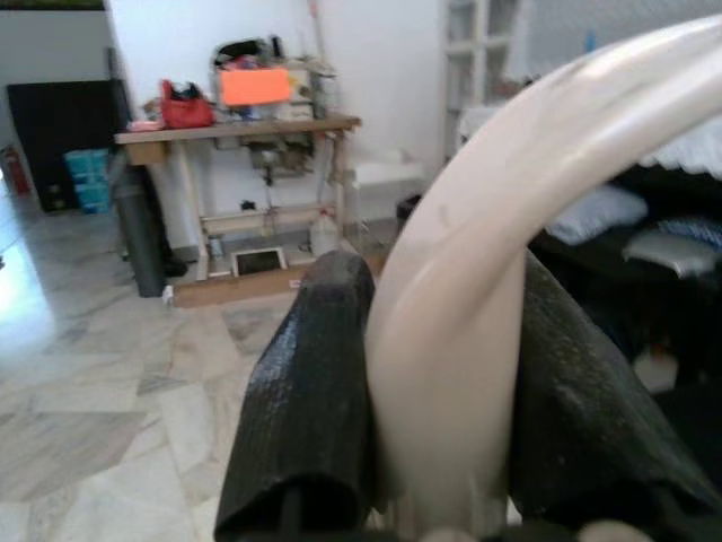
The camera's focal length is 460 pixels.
[request] depth from camera for the spot at 443,268
(Unit: centimeters) Leave out the unit.
[reply] 7.0
[request] depth from camera for the spot at 693,509
(Unit: centimeters) Leave out the unit.
[reply] 5.9
[request] depth from camera for the spot at 512,442
(Unit: centimeters) Leave out the unit.
[reply] 6.1
[request] depth from camera for the spot at 472,246
(Unit: centimeters) Leave out the unit.
[reply] 7.3
